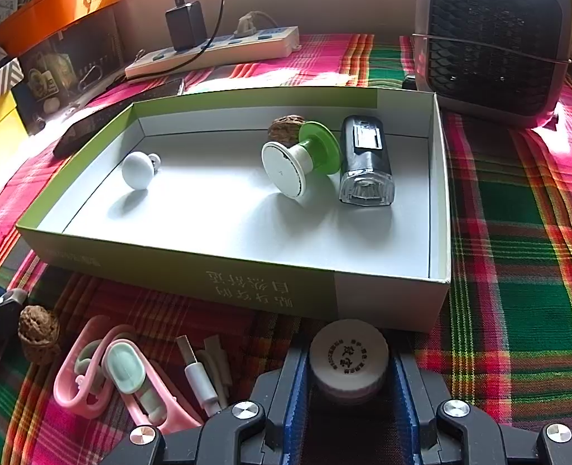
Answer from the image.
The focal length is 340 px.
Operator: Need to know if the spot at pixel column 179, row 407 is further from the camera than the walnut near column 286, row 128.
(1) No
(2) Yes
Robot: 1
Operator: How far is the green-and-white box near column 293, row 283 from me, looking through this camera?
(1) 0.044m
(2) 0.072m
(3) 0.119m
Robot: 3
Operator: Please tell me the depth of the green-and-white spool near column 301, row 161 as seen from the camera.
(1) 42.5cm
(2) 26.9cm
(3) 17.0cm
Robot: 3
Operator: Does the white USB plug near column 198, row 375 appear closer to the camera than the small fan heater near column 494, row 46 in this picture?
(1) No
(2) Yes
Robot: 2
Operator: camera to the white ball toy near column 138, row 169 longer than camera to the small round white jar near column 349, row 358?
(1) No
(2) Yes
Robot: 2
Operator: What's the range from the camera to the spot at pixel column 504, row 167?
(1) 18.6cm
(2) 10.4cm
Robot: 1
